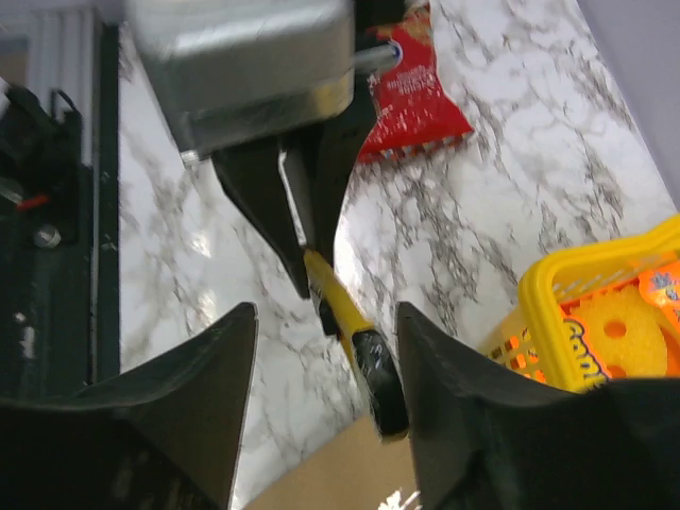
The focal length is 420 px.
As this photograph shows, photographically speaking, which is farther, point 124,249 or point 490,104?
point 490,104

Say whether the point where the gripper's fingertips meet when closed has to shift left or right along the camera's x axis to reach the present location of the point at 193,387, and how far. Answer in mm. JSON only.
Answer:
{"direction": "left", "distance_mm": 25}

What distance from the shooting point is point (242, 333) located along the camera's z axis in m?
0.129

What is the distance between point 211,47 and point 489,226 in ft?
1.625

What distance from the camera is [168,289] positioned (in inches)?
19.63

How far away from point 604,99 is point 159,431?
70.2 cm

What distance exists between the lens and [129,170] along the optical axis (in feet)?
1.808

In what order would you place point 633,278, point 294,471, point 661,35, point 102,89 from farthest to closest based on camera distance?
point 102,89 > point 661,35 > point 294,471 > point 633,278

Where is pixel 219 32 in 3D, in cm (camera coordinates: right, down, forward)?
(-2.2, -4.0, 7.4)

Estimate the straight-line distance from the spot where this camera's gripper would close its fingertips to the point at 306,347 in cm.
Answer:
34.0

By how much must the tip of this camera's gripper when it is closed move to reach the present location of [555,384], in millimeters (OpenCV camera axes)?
(130, 55, 93)

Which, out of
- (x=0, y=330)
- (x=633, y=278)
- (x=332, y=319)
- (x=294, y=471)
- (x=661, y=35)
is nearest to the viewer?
(x=332, y=319)

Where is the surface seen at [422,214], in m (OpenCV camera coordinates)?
(0.101, -0.055, 0.529)

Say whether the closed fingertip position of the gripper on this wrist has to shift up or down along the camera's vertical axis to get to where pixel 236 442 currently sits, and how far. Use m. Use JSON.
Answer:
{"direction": "down", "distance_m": 0.034}

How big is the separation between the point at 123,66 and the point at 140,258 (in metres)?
0.307

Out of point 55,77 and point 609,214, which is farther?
point 55,77

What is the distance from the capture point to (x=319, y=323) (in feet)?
1.593

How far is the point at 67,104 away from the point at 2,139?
18.7 centimetres

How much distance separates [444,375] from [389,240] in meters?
0.438

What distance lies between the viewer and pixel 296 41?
0.079 m

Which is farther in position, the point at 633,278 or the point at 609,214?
the point at 609,214

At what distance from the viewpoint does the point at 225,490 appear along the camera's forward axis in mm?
110

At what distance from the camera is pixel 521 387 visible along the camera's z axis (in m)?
0.075

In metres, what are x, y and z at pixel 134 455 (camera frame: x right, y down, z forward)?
(-0.032, 0.030, 0.063)

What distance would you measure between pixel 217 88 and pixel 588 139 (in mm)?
617

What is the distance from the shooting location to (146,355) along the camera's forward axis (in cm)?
47.4

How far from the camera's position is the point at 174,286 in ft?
1.641
